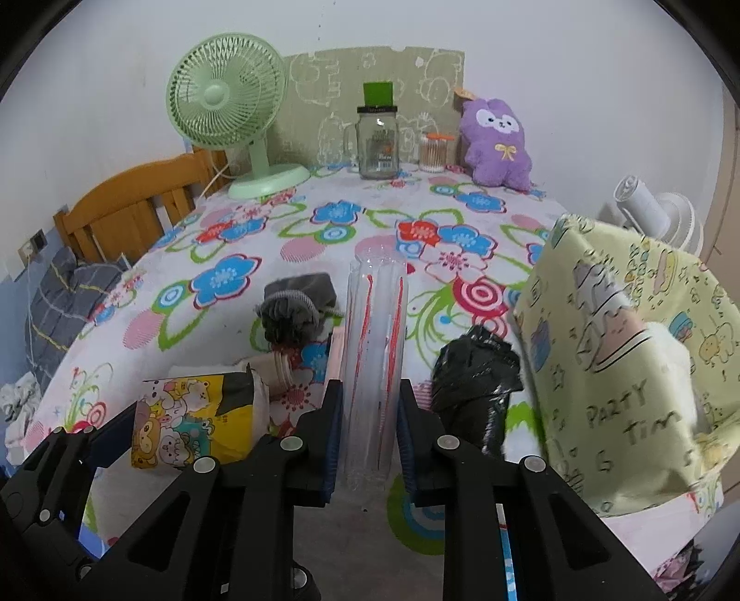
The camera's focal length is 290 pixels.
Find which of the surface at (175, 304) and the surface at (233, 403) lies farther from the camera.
The surface at (175, 304).
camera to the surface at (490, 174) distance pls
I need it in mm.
~439 mm.
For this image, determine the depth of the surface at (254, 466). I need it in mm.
~67 mm.
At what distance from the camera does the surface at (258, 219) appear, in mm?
~389 mm.
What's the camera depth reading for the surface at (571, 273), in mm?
~121 mm.
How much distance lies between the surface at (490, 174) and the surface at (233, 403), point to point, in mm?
~526 mm.
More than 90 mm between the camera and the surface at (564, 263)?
Yep.
